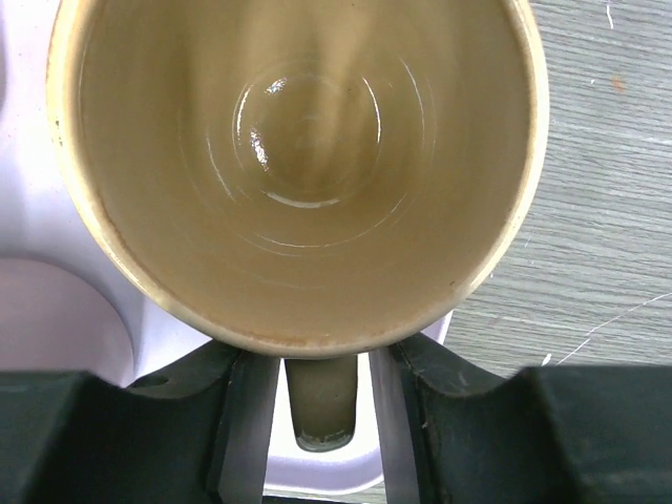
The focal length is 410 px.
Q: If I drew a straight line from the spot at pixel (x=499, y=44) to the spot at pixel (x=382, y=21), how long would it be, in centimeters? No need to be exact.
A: 4
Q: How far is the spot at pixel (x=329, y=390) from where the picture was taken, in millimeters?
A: 108
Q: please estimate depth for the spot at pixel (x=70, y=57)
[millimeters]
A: 69
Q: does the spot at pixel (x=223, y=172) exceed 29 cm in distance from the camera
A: no
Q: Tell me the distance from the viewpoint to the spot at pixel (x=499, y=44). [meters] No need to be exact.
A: 0.08
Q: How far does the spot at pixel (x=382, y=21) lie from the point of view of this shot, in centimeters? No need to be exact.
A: 10
